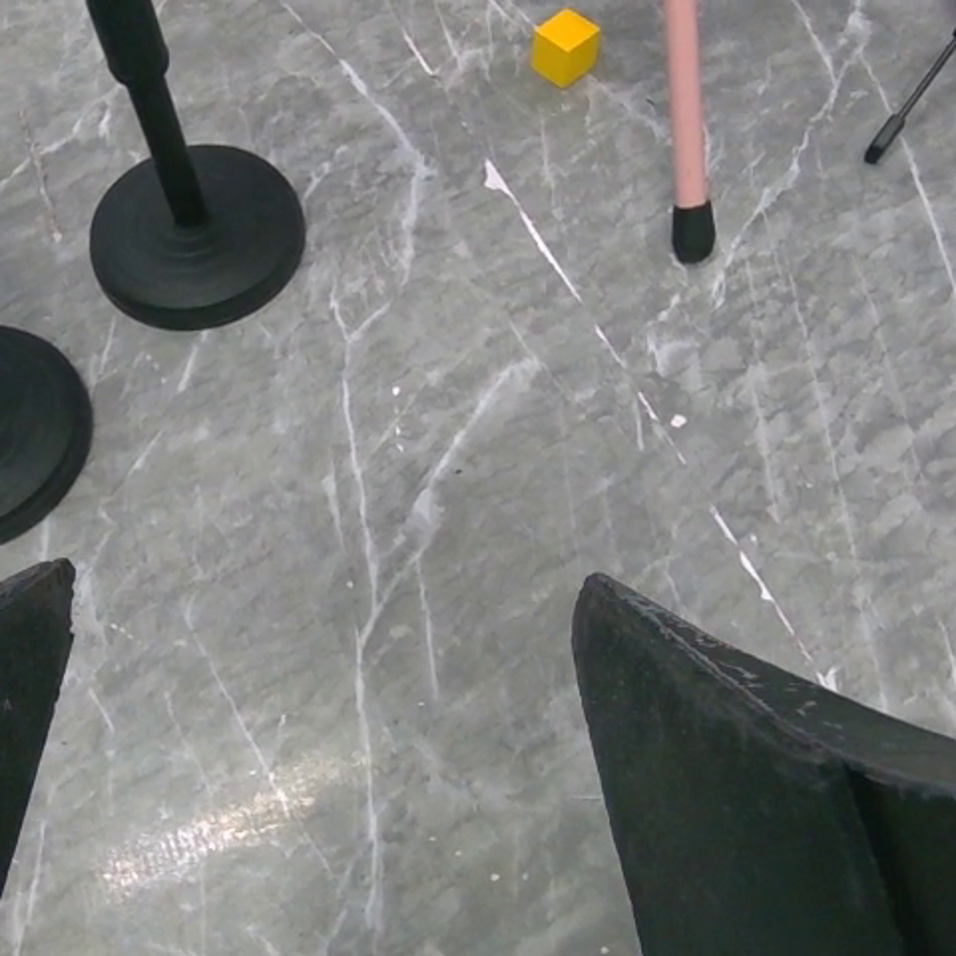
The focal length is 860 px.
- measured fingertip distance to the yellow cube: 41.4 centimetres
